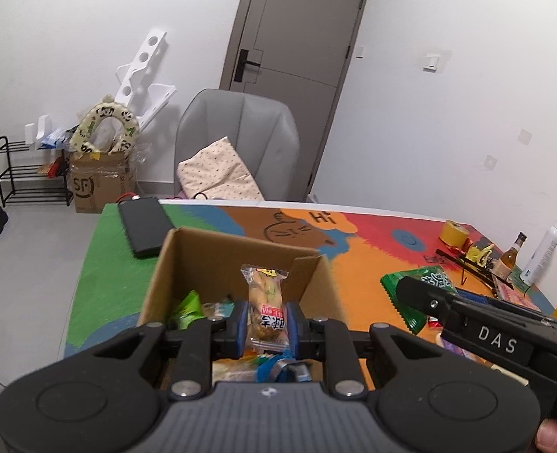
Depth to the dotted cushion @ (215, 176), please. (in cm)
In camera coordinates, the dotted cushion @ (215, 176) has a depth of 99.0 cm.

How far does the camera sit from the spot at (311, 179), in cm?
The spot at (311, 179) has a depth from the camera of 229.6 cm.

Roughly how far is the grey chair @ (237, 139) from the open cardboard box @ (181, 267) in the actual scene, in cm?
Measured in 3D, the distance from the grey chair @ (237, 139) to the open cardboard box @ (181, 267) is 88.5 cm.

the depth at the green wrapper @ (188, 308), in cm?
The green wrapper @ (188, 308) appears at a camera distance of 25.2 cm.

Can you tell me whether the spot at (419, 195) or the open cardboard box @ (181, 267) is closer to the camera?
Of the spot at (419, 195) and the open cardboard box @ (181, 267), nearest the camera position is the open cardboard box @ (181, 267).

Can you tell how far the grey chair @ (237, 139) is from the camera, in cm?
Along the camera's viewing axis, the grey chair @ (237, 139) is 106.6 cm out.

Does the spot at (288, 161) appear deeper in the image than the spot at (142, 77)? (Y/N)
N

